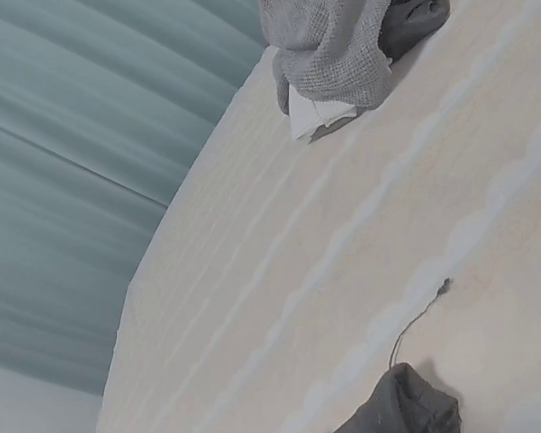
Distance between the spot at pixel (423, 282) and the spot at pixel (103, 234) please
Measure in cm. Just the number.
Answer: 176.7
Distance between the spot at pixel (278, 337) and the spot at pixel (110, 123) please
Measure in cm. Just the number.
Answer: 146.3
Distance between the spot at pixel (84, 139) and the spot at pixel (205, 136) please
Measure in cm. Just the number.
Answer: 51.2
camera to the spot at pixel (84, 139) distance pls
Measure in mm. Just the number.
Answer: 1464
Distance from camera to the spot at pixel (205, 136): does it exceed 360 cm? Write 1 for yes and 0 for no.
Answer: 0
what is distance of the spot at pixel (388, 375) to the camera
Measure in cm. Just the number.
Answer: 11.7
